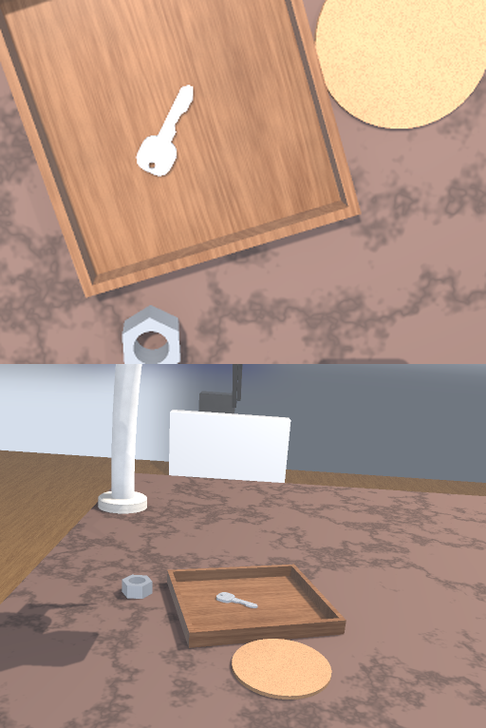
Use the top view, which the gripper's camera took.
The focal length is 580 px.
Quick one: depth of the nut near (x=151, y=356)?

roughly 34.7 cm

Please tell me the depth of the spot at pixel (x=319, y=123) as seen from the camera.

roughly 33.1 cm

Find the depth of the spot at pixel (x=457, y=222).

roughly 35.9 cm

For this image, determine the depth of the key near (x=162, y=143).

roughly 32.1 cm

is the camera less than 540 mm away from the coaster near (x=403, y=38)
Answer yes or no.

yes

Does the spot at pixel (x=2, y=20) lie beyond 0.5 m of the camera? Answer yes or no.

no

